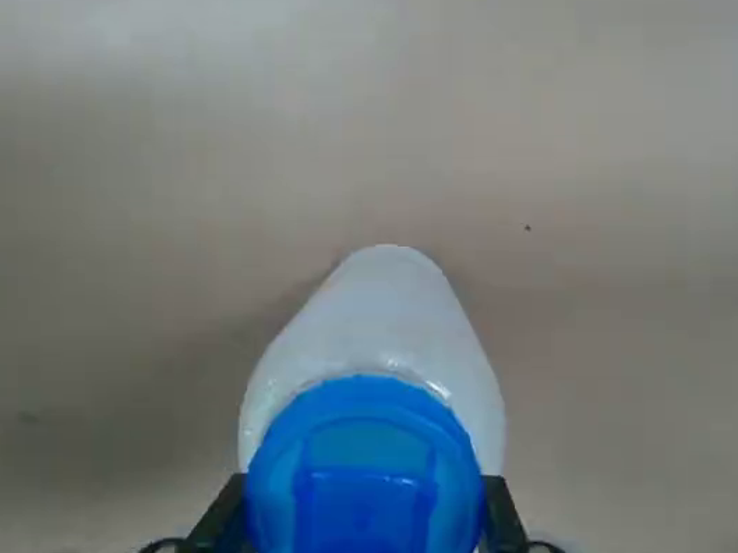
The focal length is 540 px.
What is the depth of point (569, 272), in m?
0.372
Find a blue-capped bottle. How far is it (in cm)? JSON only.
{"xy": [374, 421], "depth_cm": 13.6}
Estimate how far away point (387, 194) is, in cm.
35.8
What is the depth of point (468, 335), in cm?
20.5
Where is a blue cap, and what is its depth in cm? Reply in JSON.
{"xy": [364, 491], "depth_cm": 12.6}
